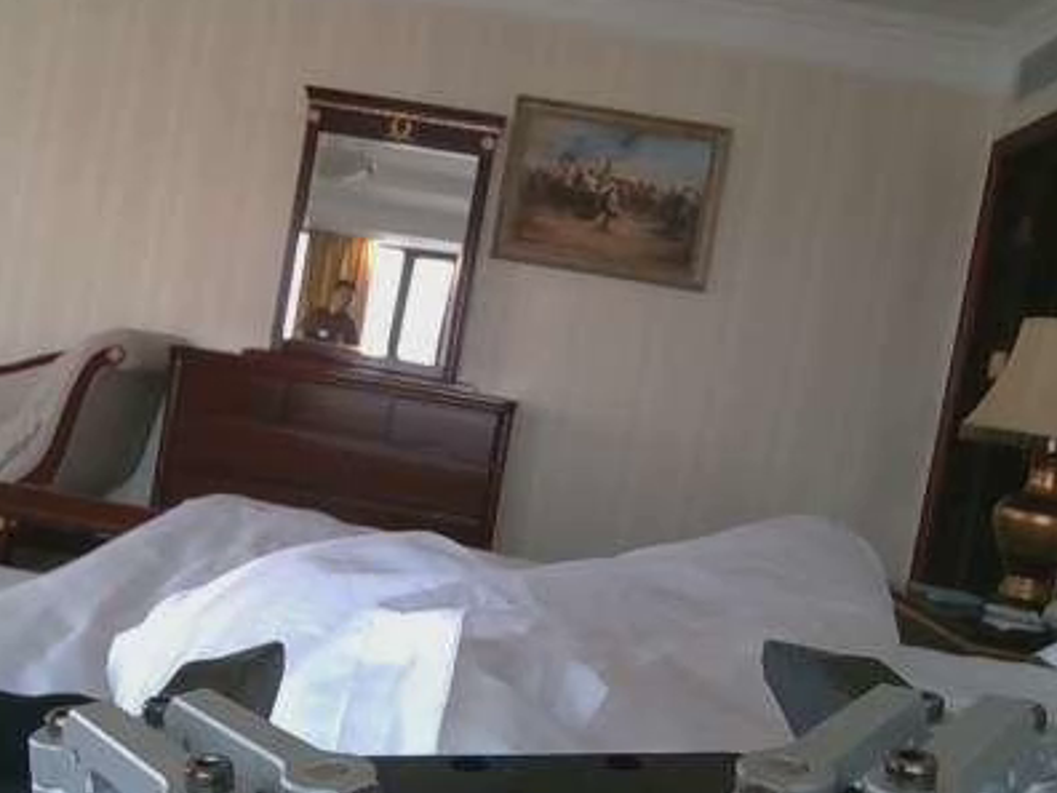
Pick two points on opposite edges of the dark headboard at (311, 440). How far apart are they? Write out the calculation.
Physical span ~ 112.1 cm
Edges: (166, 422), (502, 465)
Span in the image = sqrt((502 - 166)**2 + (465 - 422)**2) = 339 px
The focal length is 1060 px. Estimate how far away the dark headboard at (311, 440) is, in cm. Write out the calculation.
Distance from the camera = focal length * physical span / span in the image = 1060 * 112.1 / 339 = 350.5 cm
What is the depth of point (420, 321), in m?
3.876
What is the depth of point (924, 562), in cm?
374.4
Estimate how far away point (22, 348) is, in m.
3.948
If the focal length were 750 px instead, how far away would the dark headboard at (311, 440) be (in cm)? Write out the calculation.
Distance from the camera = focal length * physical span / span in the image = 750 * 112.1 / 339 = 248.0 cm
